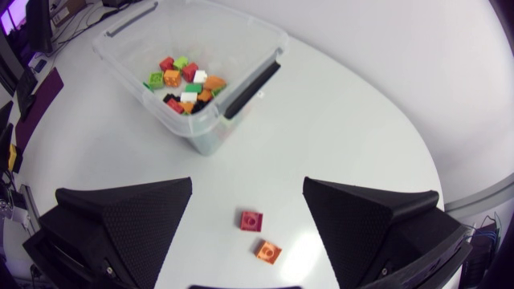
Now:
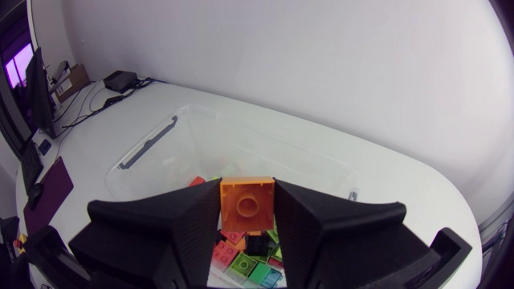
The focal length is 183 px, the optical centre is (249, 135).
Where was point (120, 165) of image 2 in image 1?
[107, 33]
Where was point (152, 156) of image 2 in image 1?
[133, 30]
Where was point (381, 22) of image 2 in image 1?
out of view
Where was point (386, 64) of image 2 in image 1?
out of view
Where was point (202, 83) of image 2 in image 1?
out of view
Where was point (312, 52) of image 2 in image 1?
out of view
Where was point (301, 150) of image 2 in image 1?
[243, 18]
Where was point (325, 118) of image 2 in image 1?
[298, 33]
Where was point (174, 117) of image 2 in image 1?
[155, 3]
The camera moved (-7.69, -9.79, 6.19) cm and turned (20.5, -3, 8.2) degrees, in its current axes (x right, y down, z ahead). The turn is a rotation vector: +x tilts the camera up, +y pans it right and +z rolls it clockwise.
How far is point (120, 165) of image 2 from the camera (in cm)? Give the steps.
Same point in image 1: (107, 33)
Lens distortion: too large to triangulate
Depth ≈ 20.4 cm
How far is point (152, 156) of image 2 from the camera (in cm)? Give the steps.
Same point in image 1: (133, 30)
Lens distortion: too large to triangulate
Depth ≈ 25.2 cm
